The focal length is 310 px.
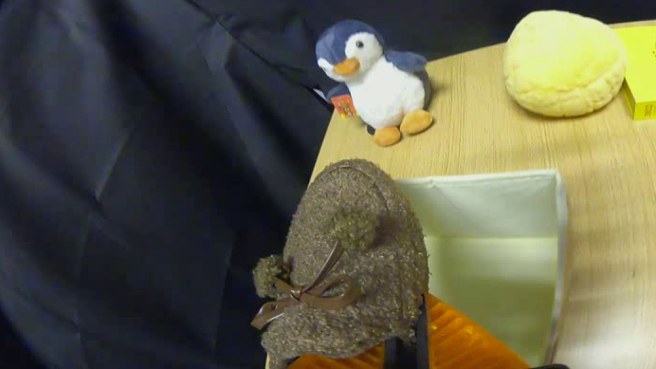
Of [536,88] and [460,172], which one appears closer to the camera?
[536,88]

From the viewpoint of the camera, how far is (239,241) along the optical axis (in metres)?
0.813

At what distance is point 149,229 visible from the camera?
64.6 centimetres

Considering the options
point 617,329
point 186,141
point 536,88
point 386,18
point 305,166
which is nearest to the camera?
point 617,329

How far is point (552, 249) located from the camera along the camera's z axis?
23.5cm

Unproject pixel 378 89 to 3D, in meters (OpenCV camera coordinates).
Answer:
(0.068, -0.155, 0.421)

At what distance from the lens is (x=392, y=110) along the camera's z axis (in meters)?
0.441

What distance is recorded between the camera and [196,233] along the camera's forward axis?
2.407 feet

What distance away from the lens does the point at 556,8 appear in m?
0.349

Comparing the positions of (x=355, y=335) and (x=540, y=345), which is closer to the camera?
(x=355, y=335)

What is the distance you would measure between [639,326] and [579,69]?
1.035 feet

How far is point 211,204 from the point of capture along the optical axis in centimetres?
77.7

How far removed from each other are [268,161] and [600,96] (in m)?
0.809

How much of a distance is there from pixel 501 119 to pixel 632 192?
218 mm

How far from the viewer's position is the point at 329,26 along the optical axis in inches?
26.10

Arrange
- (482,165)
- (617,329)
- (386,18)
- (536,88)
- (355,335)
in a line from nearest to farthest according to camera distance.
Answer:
(355,335) → (617,329) → (536,88) → (482,165) → (386,18)

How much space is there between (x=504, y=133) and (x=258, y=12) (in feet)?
2.206

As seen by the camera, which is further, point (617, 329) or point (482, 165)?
point (482, 165)

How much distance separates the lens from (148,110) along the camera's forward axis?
2.185 feet

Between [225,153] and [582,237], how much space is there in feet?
2.714

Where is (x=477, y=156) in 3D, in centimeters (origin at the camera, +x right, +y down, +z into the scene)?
(19.7, -4.3, 37.9)

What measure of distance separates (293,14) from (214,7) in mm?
224

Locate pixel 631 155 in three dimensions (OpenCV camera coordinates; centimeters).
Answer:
(33.1, -3.4, 22.1)
